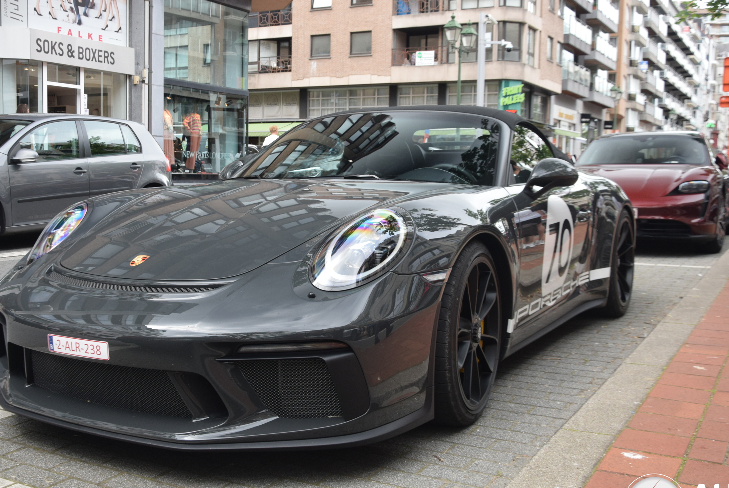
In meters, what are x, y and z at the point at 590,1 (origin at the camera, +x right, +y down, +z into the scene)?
(14.57, -15.66, 50.75)

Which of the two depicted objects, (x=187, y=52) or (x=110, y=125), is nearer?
(x=110, y=125)

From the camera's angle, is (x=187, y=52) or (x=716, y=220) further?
(x=187, y=52)

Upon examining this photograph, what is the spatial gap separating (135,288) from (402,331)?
89cm

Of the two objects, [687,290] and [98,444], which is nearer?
[98,444]

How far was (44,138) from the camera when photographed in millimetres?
8892

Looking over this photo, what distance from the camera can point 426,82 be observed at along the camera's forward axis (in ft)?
132

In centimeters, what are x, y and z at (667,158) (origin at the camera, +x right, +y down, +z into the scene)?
(376, -106, 977)

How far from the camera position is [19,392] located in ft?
8.67

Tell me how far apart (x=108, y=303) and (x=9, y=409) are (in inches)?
22.2

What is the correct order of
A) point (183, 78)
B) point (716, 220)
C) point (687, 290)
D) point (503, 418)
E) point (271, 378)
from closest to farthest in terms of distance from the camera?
point (271, 378), point (503, 418), point (687, 290), point (716, 220), point (183, 78)

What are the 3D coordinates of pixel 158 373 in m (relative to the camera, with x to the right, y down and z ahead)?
(-0.64, 0.40, 2.38)

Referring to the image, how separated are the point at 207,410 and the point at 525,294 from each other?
171 centimetres

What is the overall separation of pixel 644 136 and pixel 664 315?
5194mm

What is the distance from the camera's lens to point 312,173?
3764 mm

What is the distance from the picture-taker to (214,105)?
844 inches

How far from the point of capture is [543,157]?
448cm

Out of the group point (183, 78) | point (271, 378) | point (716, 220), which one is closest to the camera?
point (271, 378)

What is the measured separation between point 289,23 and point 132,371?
4281cm

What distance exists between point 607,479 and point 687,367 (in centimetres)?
161

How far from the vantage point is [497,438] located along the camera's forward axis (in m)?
2.92

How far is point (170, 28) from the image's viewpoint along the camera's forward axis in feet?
65.1

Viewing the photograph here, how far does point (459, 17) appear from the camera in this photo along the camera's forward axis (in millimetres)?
38815
